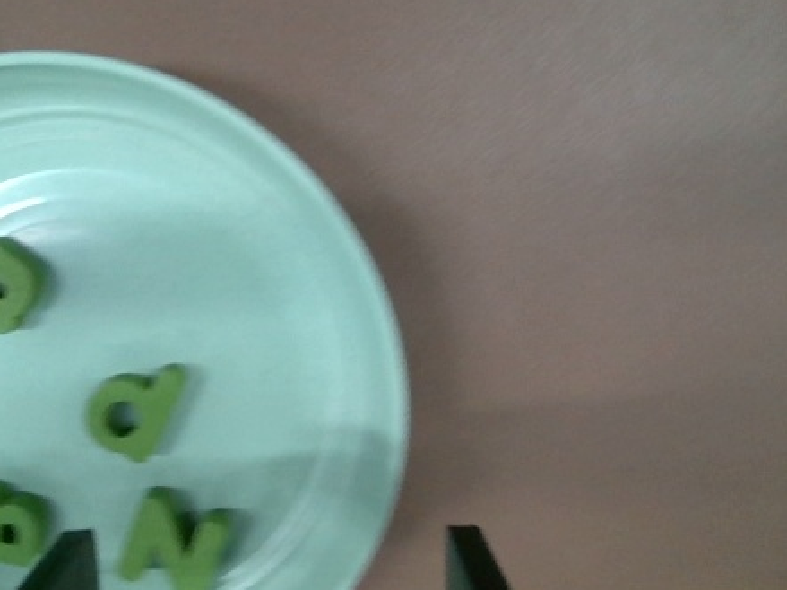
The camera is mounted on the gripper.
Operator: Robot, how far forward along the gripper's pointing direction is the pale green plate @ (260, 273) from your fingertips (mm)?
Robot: 49 mm
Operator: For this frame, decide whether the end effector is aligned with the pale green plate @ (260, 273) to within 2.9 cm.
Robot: no
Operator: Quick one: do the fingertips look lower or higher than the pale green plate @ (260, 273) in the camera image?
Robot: lower
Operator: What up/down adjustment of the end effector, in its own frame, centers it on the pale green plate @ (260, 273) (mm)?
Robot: up by 60 mm
